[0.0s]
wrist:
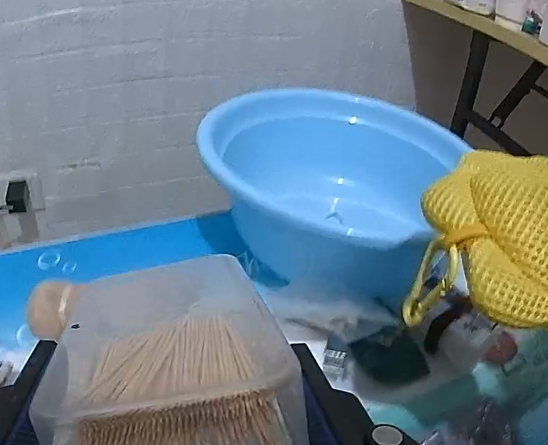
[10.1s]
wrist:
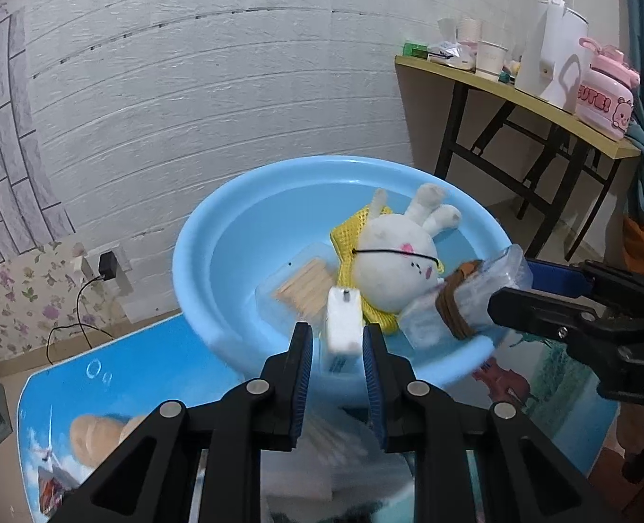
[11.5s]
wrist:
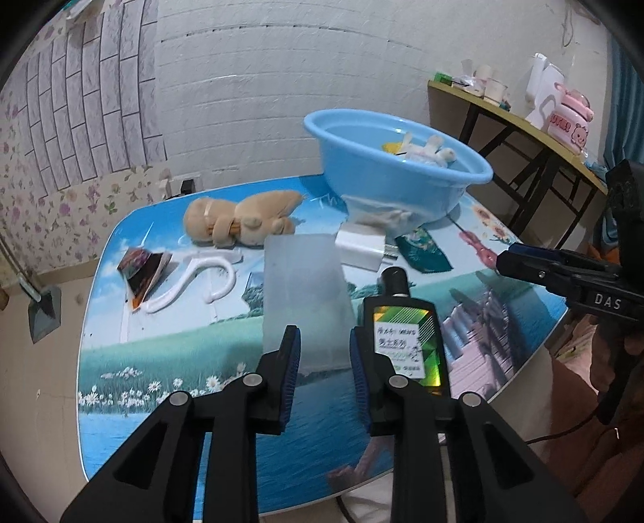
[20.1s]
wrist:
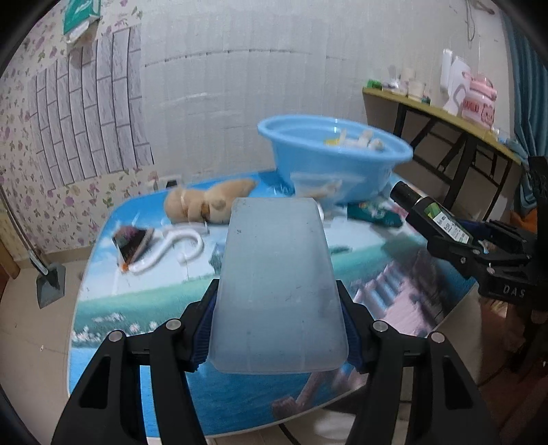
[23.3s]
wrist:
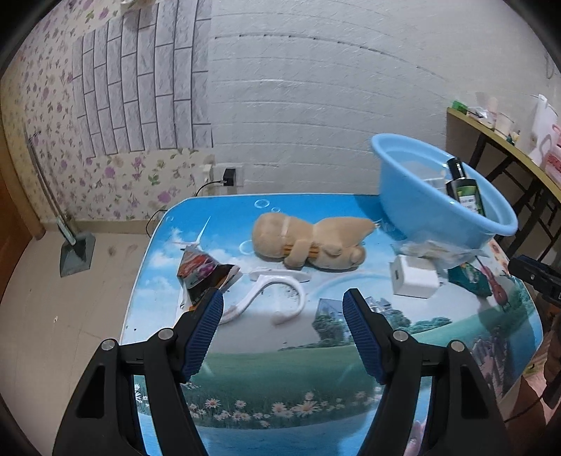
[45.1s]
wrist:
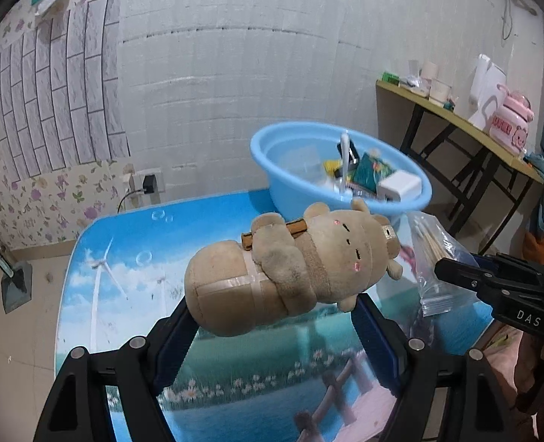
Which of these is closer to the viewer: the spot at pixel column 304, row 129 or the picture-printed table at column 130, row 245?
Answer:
the picture-printed table at column 130, row 245
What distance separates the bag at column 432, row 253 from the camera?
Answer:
161 mm
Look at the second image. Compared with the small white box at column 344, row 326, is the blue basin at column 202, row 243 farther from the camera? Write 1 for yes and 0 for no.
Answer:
1
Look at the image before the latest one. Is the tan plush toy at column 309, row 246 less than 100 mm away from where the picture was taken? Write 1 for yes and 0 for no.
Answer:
0
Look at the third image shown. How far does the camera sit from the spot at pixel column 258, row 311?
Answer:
187 mm
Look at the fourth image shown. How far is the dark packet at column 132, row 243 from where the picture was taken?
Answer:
195 mm
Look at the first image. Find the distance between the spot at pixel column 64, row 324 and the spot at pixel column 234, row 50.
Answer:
663 mm
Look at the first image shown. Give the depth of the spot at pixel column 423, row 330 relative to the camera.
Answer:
304 mm
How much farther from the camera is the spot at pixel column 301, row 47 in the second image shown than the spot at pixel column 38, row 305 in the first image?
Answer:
284 mm
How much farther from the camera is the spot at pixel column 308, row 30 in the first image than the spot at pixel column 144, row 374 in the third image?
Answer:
650 mm
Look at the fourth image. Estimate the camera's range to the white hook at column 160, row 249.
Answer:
207 mm
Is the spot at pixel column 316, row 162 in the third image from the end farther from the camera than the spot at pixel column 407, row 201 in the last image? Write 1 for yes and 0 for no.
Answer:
1
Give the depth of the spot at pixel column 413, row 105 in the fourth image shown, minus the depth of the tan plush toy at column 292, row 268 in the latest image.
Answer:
411 mm
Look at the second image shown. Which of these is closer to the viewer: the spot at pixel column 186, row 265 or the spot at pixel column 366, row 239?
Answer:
the spot at pixel column 186, row 265
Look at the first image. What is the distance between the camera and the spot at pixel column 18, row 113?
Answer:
663 mm
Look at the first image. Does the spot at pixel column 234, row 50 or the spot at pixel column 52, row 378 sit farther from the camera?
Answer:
the spot at pixel column 234, row 50
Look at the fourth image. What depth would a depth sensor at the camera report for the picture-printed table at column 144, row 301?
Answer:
163 mm
